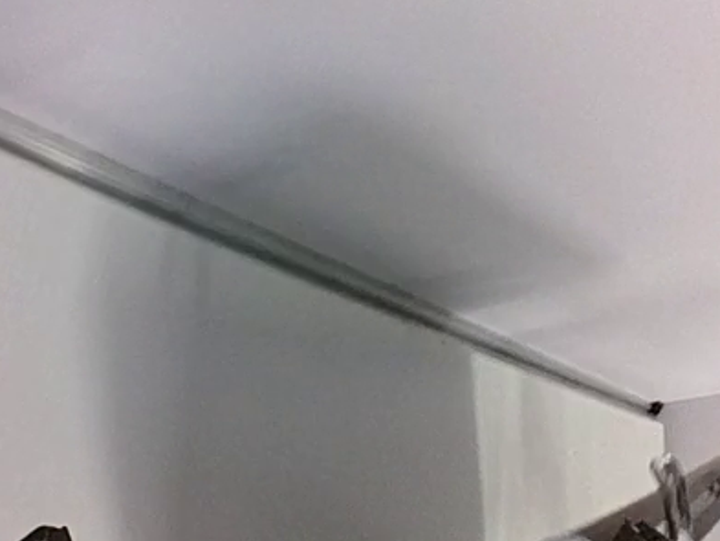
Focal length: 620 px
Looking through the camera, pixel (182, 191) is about 13 inches away.
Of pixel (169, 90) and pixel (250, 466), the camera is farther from pixel (250, 466).
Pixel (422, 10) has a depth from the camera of 8 inches.
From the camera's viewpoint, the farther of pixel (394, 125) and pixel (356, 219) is pixel (356, 219).
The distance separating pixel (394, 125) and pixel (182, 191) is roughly 5 inches.
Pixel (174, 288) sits 13 inches from the camera.
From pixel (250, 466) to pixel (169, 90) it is 8 inches.
